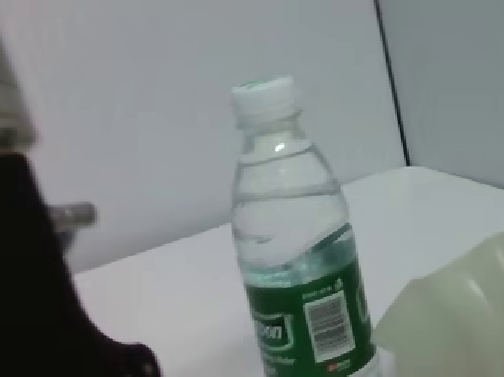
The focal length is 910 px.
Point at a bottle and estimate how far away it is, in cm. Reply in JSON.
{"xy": [296, 260], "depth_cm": 44.7}
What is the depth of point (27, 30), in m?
0.780
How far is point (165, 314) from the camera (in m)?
0.663
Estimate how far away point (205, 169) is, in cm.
85.8
